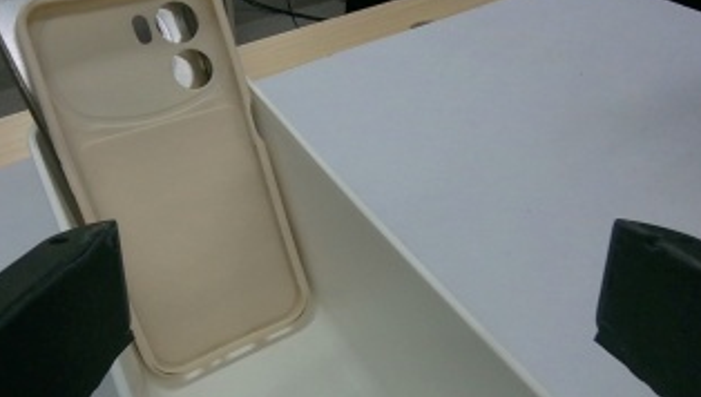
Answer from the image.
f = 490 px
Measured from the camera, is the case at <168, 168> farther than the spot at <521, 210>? no
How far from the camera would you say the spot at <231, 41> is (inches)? 8.3 inches
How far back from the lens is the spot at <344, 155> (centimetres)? 34.4 centimetres
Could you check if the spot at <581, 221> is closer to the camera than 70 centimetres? yes
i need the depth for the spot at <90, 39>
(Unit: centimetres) 19.2 centimetres
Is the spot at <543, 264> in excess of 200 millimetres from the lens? yes
